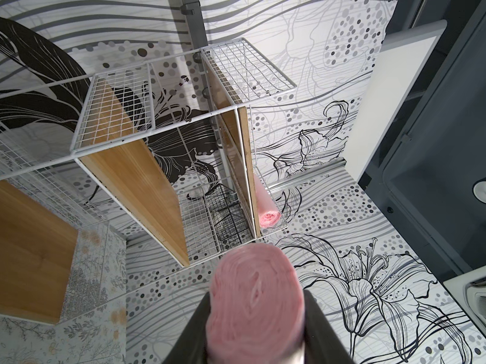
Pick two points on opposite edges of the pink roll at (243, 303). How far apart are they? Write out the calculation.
Real size ≈ 3.6 cm
Endpoints: (210, 303), (304, 303)
Apparent size = 304 - 210 = 94 px
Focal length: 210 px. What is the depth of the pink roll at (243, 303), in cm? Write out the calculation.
Depth = focal length × real size / apparent size = 210 × 3.6 / 94 = 8.0 cm
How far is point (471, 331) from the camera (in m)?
0.574
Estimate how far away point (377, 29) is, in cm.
55.1
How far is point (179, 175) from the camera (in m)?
0.666
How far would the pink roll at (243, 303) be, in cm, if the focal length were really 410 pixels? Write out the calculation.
Depth = focal length × real size / apparent size = 410 × 3.6 / 94 = 15.7 cm
